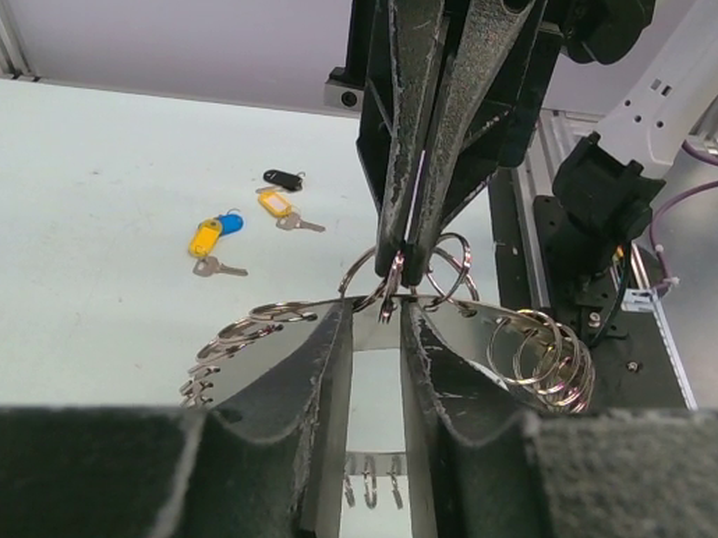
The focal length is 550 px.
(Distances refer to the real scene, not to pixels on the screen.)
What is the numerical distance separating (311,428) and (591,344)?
49.0 centimetres

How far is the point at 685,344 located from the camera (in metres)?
0.522

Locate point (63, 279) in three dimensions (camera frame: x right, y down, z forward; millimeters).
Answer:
(-287, 10, 537)

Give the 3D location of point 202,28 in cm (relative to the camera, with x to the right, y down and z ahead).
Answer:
(-22.1, -34.0, 76.3)

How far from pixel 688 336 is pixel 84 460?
60.7cm

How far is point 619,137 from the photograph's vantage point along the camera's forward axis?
0.465 m

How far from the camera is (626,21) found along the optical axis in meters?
0.269

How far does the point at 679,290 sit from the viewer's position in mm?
571

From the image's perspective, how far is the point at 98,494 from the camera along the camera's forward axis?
0.033 metres

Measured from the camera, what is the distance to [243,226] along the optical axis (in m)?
0.600

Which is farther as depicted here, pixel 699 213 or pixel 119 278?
pixel 699 213

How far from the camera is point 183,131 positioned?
28.02 inches

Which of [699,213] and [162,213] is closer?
[162,213]

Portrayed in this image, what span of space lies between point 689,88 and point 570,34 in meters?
0.219

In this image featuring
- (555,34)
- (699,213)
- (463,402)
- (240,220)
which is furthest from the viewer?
(699,213)

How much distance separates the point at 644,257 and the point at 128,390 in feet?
1.773

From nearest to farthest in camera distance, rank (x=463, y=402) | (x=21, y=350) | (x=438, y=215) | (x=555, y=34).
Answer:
1. (x=463, y=402)
2. (x=438, y=215)
3. (x=555, y=34)
4. (x=21, y=350)

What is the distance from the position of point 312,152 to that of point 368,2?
0.509m

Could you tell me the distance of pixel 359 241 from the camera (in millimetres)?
594

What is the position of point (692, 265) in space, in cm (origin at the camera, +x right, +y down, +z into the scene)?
(37.8, -0.4, 60.0)

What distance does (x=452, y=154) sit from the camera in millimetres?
150

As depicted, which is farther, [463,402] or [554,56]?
[554,56]

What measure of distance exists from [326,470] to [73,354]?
0.469m
